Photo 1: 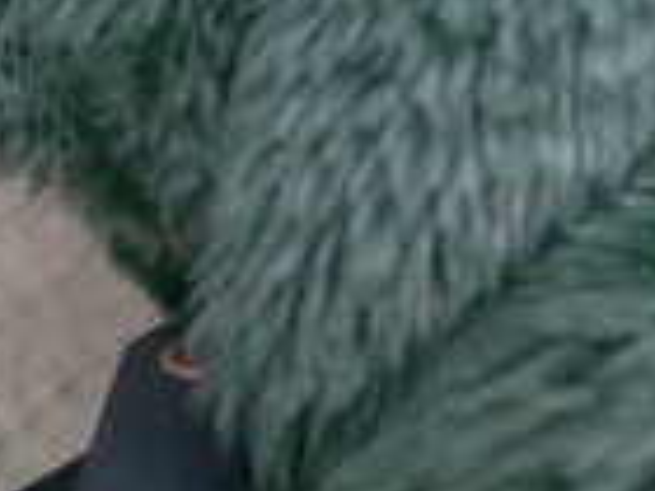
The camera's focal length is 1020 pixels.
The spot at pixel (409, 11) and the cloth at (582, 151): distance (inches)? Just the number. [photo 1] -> 0.6
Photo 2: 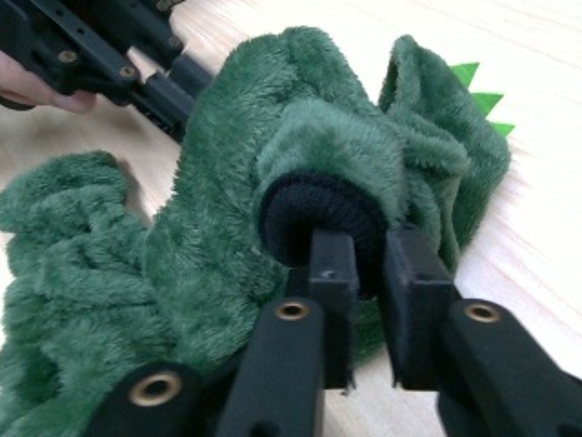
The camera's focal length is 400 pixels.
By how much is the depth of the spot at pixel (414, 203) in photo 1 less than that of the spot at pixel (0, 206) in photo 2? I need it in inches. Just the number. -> 6.0
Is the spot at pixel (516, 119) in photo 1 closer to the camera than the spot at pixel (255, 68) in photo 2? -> yes
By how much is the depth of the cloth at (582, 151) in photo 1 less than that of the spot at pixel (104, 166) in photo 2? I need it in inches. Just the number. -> 6.6
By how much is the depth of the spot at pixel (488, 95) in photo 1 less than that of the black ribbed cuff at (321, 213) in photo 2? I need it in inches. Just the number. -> 1.1
